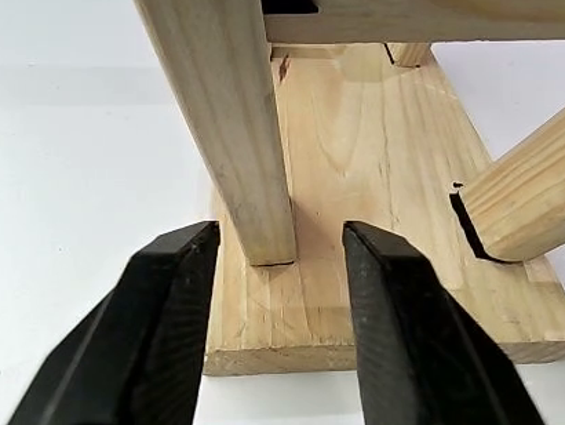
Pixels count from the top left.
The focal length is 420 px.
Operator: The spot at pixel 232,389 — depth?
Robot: 148 millimetres
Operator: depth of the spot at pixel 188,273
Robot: 75 millimetres
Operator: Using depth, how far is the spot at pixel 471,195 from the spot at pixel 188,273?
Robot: 143 millimetres
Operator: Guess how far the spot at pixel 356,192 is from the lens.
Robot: 183 millimetres
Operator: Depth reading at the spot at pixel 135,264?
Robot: 72 millimetres
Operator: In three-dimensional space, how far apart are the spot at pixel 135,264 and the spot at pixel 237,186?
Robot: 40 millimetres
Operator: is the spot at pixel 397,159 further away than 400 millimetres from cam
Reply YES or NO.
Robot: NO
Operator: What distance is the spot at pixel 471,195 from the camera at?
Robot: 177 millimetres
